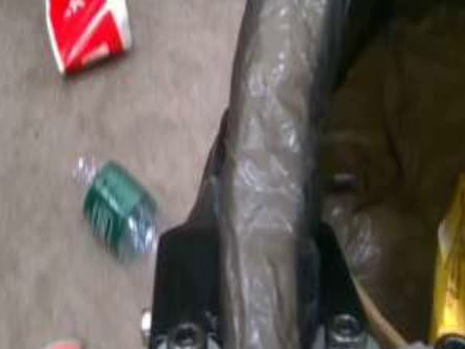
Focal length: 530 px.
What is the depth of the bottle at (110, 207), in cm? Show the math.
True span ≈ 6.9 cm
Opposite edges: (86, 220), (147, 190)
Span in pixels = sqrt((147 - 86)^2 + (220 - 190)^2) = 68 px
Distance = focal length * true span / span in pixels = 530 * 6.9 / 68 = 53.8 cm
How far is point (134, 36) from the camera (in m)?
0.788
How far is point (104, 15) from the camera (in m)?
0.713
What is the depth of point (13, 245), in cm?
57.5
